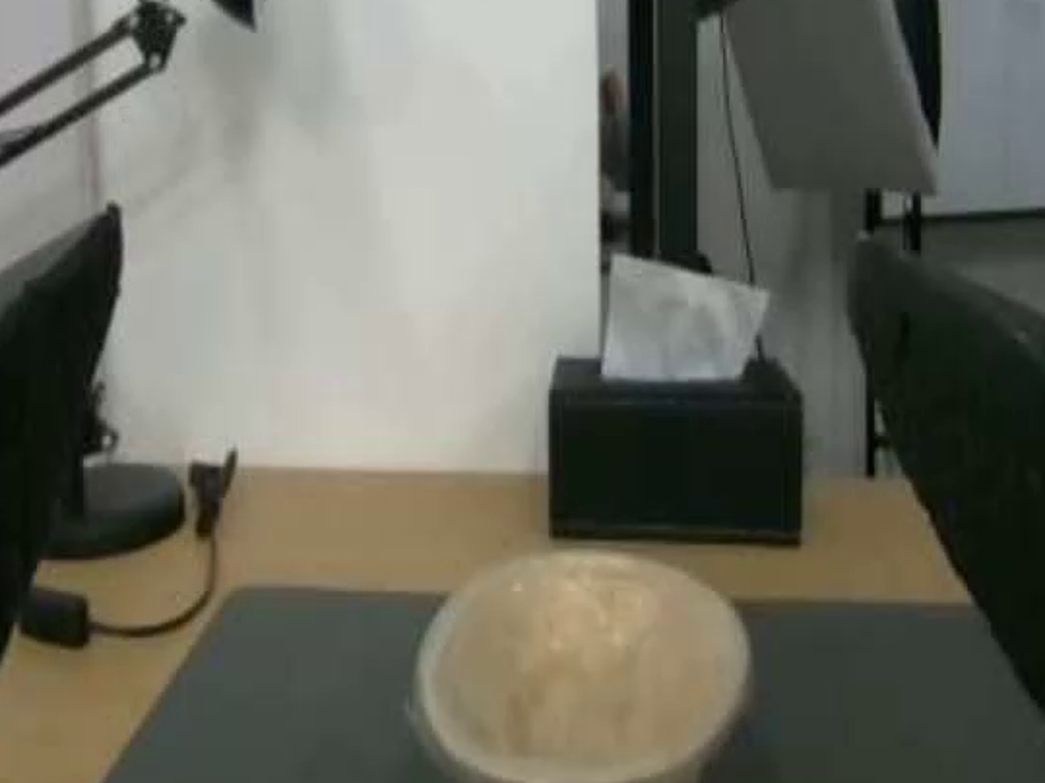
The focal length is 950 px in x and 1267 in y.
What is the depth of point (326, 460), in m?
0.989
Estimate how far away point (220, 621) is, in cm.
66.5
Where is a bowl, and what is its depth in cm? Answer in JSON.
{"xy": [582, 692], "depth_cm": 50.9}
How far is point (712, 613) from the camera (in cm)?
48.9
